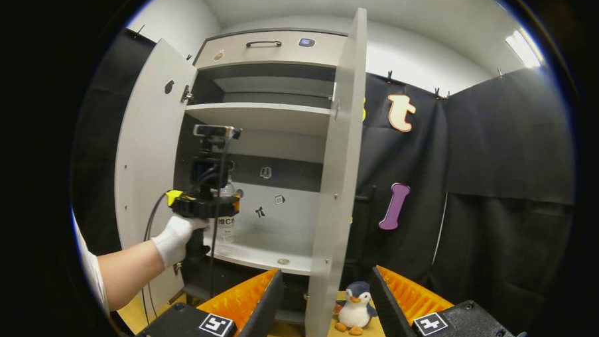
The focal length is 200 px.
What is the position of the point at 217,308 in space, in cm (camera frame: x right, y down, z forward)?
(-4.9, 8.2, 7.5)

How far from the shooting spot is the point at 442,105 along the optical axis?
103.2 cm

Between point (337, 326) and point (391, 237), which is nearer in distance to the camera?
point (337, 326)

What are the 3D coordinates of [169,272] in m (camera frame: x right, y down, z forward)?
(-0.445, 0.346, 0.448)

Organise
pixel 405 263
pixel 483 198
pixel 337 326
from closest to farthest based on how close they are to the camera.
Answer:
1. pixel 337 326
2. pixel 483 198
3. pixel 405 263

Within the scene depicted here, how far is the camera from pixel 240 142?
0.783 meters

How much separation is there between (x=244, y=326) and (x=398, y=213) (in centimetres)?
109.2

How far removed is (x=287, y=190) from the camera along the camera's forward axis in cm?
75.7

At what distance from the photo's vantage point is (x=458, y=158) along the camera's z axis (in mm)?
900

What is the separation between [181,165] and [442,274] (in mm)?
1436

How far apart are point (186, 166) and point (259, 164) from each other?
0.292 meters

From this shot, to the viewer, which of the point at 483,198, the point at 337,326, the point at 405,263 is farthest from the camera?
the point at 405,263

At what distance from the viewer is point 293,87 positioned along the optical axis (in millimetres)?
695

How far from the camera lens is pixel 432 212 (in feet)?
3.147

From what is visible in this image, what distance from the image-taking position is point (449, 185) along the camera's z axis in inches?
37.14

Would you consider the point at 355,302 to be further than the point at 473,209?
No

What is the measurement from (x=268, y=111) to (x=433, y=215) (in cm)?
107.9

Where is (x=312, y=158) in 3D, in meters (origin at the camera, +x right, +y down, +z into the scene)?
(0.049, -0.042, 0.759)

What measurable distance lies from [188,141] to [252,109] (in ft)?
0.948

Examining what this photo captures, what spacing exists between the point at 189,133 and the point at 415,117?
1.173m

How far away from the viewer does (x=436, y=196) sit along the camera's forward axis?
0.970 metres

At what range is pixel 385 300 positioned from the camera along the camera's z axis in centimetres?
8.5

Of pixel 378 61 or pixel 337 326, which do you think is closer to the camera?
pixel 337 326
